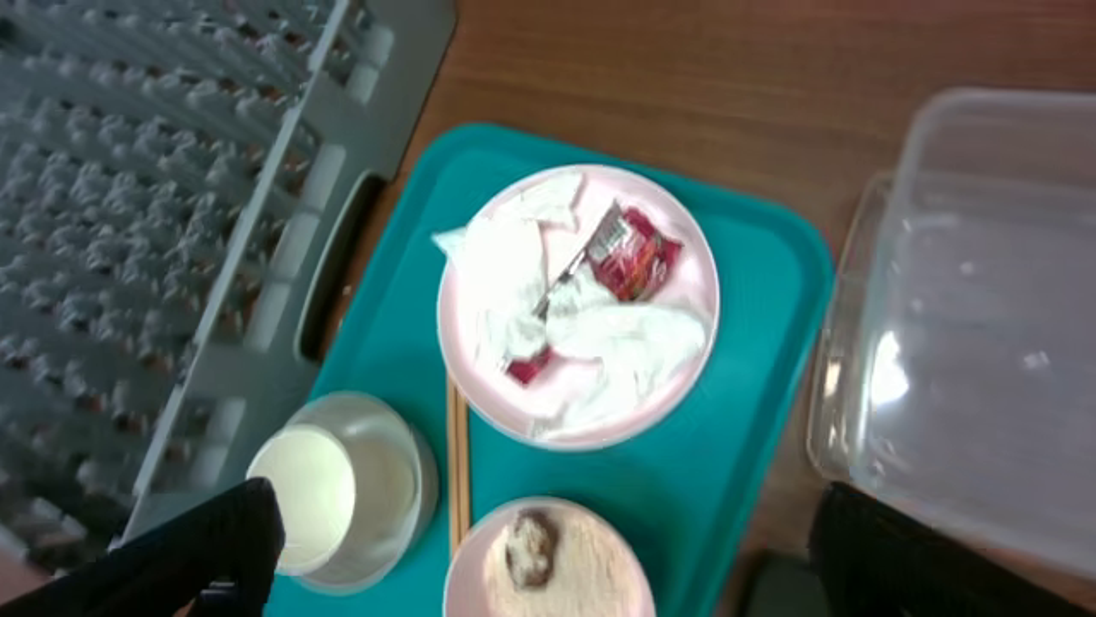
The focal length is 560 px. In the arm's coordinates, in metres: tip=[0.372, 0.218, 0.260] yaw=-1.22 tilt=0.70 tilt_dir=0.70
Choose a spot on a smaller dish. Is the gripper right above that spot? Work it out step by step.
Smaller dish: at (565, 575)
Going straight down, the gripper lands at: (661, 454)
Error right in the image ≈ -0.055 m
Error up in the image ≈ -0.067 m
Image right, in the arm's axes = (cos(yaw), sin(yaw)) = (cos(-1.22), sin(-1.22)) = (0.344, -0.939)
Image up, in the arm's axes = (-sin(yaw), cos(yaw)) = (0.939, 0.344)
Move = error right * image right + error up * image up = -0.055 * (0.344, -0.939) + (-0.067) * (0.939, 0.344) = (-0.082, 0.029) m
Goal = tip + move = (0.372, 0.218) + (-0.082, 0.029) = (0.290, 0.247) m
Distance to move = sqrt((-0.082)^2 + 0.029^2) = 0.087 m
Lined up (within 0.02 m)? 0.087 >= 0.02, so no
